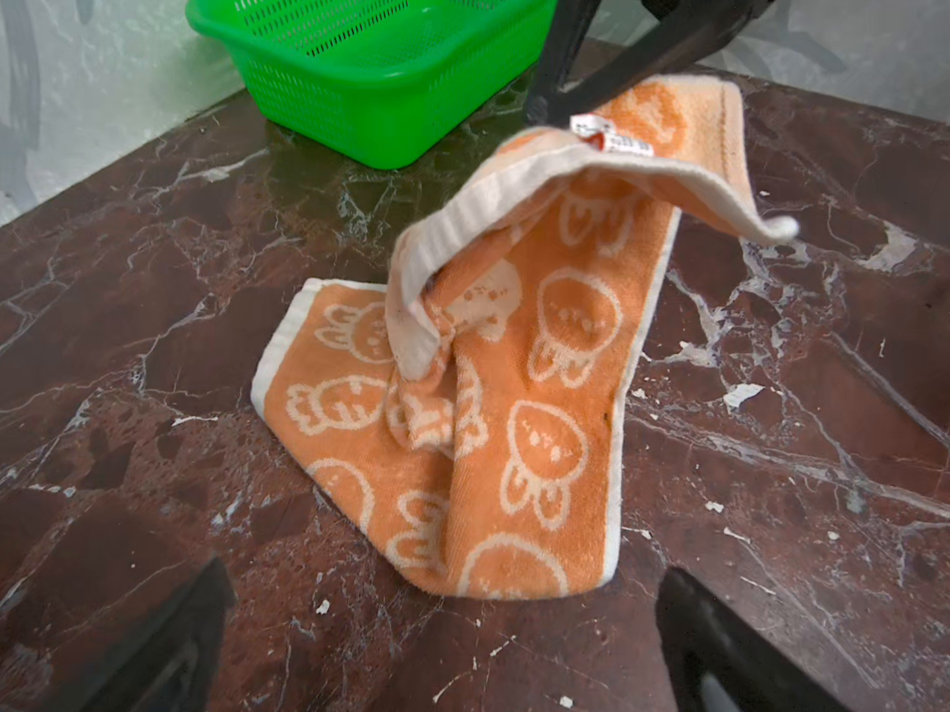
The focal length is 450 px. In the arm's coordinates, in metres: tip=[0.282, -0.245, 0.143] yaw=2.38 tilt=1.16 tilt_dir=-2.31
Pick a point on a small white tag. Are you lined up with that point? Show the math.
Small white tag: pixel (598, 123)
Where the gripper would land if lowered straight down: (450, 668)
Gap right in the picture ~ 0.065 m
Gap up in the picture ~ 0.149 m
Picture right, in the arm's axes = (cos(yaw), sin(yaw)) = (cos(2.38), sin(2.38)) = (-0.724, 0.690)
Picture up, in the arm's axes = (-sin(yaw), cos(yaw)) = (-0.690, -0.724)
Move = gap right * picture right + gap up * picture up = 0.065 * (-0.724, 0.690) + 0.149 * (-0.690, -0.724) = (-0.150, -0.063) m
New position = tip + move = (0.282, -0.245) + (-0.150, -0.063) = (0.132, -0.308) m
Distance to move = sqrt((-0.150)**2 + (-0.063)**2) = 0.163 m
Lined up (within 0.02 m)? 0.163 >= 0.02, so no
